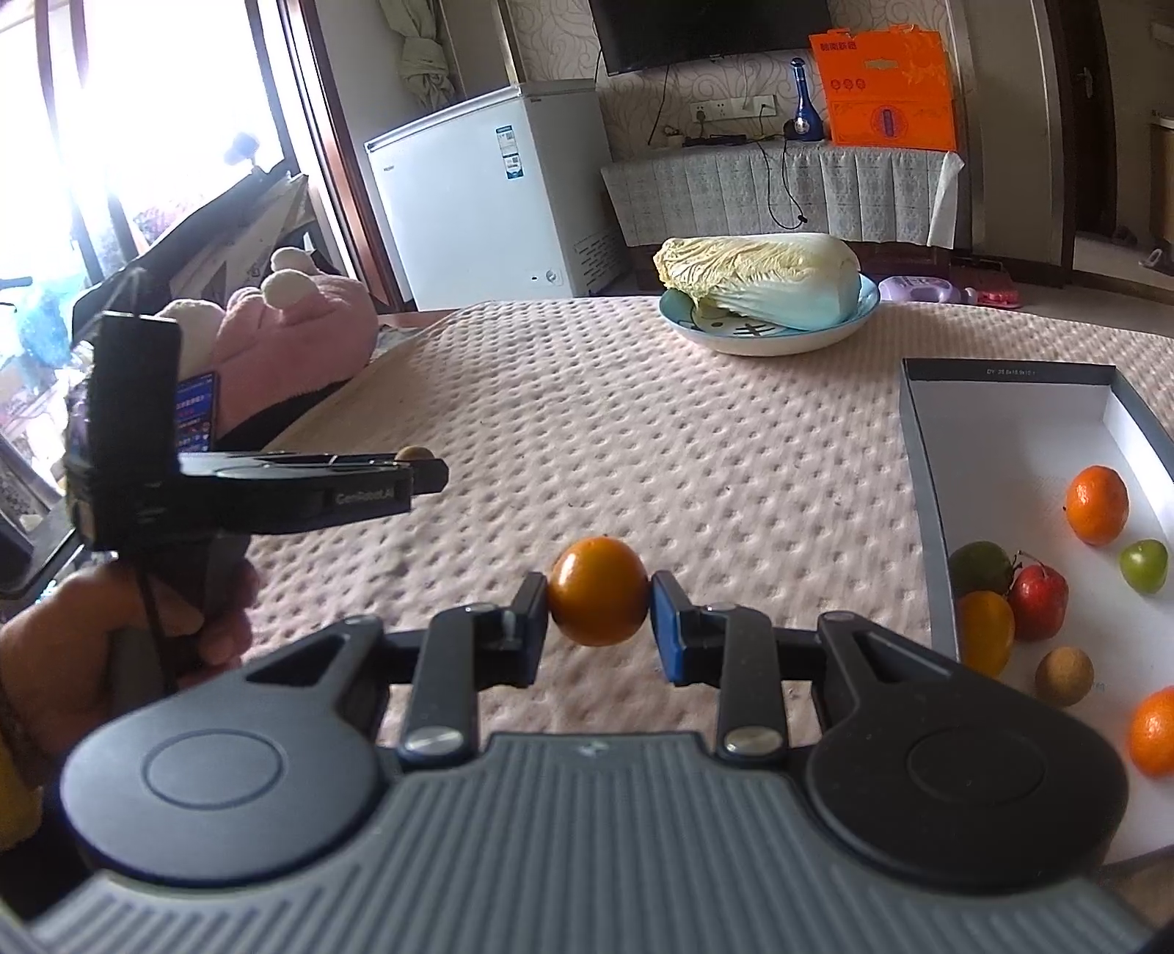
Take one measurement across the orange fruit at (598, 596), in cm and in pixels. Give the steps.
True size ≈ 2.8 cm
Edges: (598, 536), (598, 646)
Size in the image = 646 - 536 = 110 px
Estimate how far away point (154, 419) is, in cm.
13.3
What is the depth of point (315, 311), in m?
0.529
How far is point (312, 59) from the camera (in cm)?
168.1
